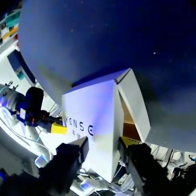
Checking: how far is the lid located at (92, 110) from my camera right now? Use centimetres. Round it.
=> 11
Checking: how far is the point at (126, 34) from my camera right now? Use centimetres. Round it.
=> 7
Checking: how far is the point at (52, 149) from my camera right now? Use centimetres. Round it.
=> 251
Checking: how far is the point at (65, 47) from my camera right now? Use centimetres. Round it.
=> 14
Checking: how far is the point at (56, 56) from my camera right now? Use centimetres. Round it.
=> 17
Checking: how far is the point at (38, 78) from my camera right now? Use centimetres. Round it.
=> 49
